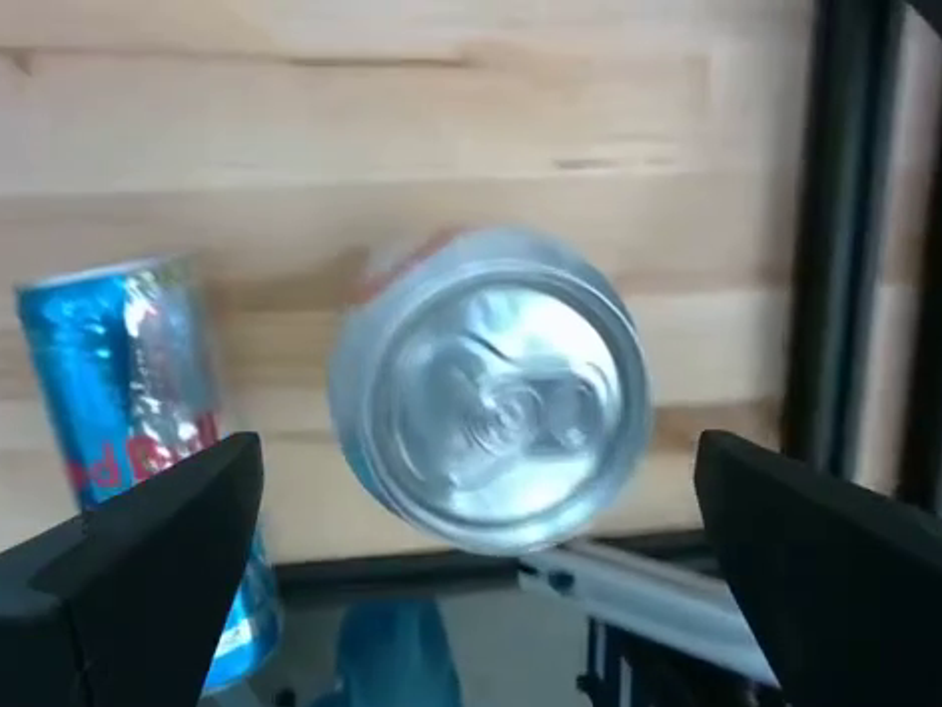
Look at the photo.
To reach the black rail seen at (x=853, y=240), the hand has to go right.
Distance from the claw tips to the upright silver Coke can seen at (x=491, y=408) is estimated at four centimetres.
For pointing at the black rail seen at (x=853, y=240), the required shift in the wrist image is up.
